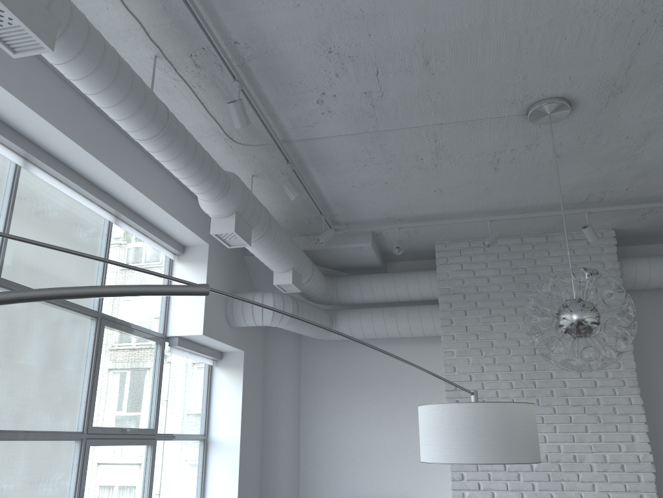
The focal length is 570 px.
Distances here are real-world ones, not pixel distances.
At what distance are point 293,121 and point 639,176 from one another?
2.69m

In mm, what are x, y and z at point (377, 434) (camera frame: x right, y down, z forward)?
(472, 1892, 5856)

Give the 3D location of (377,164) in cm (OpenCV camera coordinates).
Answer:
(33, -61, 413)

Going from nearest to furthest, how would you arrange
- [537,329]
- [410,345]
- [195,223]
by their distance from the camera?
[537,329] → [195,223] → [410,345]

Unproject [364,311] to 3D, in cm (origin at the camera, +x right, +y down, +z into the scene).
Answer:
(33, 63, 582)

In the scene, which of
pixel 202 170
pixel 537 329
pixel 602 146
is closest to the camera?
pixel 537 329

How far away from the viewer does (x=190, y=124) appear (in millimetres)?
3603

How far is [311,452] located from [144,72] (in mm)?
4253

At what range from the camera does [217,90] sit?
325 centimetres

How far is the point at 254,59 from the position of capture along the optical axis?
118 inches

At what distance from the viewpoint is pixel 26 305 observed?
18982mm

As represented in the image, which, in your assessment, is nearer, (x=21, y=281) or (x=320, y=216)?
(x=320, y=216)

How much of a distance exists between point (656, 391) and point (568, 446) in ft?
3.96

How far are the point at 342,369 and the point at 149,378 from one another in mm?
30451

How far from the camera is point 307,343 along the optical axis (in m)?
6.32

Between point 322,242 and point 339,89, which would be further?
point 322,242

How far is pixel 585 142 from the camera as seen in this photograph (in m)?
3.84

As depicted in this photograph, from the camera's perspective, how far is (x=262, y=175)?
14.1 feet

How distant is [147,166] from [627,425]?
4.40m

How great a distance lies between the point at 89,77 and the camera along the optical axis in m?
2.33

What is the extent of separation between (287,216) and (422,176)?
1.34 meters

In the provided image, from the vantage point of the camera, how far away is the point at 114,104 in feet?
8.25
